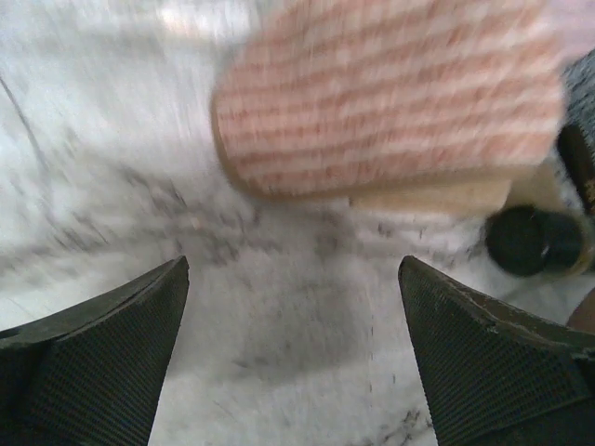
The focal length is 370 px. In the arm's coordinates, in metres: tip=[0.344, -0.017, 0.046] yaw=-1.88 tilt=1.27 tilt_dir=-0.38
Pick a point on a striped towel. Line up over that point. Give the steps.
Striped towel: pixel (354, 97)
Going straight down, the gripper lands at: (270, 289)
Gap right in the picture ≈ 0.029 m
Gap up in the picture ≈ 0.083 m
Picture right, in the arm's axes = (cos(yaw), sin(yaw)) = (cos(-1.88), sin(-1.88)) = (-0.304, -0.953)
Picture up, in the arm's axes = (-sin(yaw), cos(yaw)) = (0.953, -0.304)
Move = gap right * picture right + gap up * picture up = 0.029 * (-0.304, -0.953) + 0.083 * (0.953, -0.304) = (0.070, -0.053) m
Target = tip + move = (0.344, -0.017) + (0.070, -0.053) = (0.414, -0.070) m
Length of the move = sqrt(0.070^2 + (-0.053)^2) = 0.088 m
Lined up before moving (within 0.02 m)? 0.088 >= 0.02, so no
